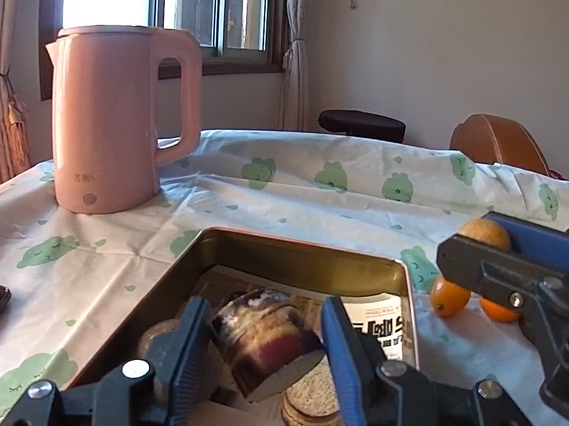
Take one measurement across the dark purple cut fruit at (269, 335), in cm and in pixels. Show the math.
Actual span ~ 3.2 cm
Edges: (224, 365), (302, 315)
Apparent span = sqrt((302 - 224)**2 + (365 - 315)**2) = 93 px
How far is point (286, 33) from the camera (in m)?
2.135
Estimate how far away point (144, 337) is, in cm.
15.1
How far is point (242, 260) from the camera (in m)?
0.254
